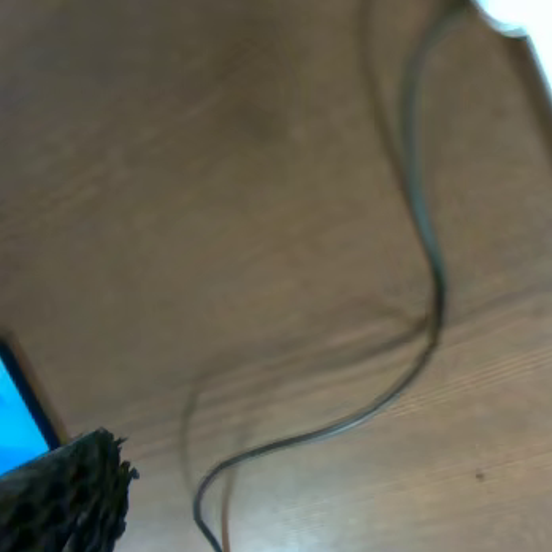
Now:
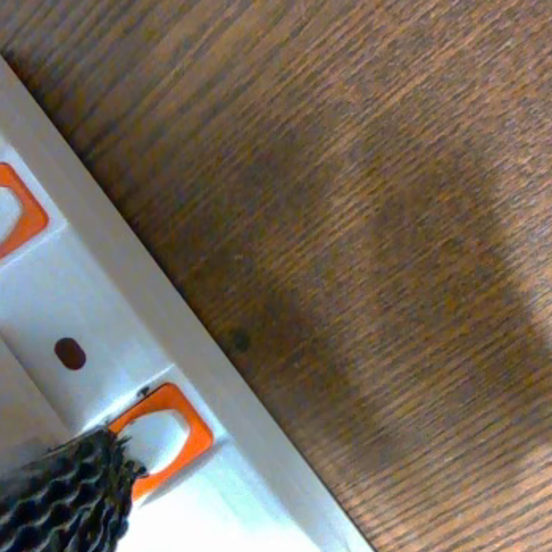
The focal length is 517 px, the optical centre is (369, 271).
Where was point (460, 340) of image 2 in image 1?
out of view
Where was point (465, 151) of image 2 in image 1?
out of view
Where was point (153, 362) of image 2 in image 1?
out of view
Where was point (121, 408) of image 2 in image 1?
out of view
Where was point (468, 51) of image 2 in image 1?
out of view
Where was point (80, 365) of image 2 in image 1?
out of view
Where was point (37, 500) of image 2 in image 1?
on the gripper
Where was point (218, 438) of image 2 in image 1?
out of view
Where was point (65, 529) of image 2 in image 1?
on the gripper
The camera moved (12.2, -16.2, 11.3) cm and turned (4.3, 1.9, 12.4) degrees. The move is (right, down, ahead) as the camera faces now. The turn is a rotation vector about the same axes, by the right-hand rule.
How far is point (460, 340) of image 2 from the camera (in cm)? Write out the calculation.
Match in image 1: out of view, so can't triangulate
Estimated depth ≈ 11.4 cm
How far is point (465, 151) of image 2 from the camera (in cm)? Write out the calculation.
Match in image 1: out of view, so can't triangulate
Estimated depth ≈ 10.7 cm
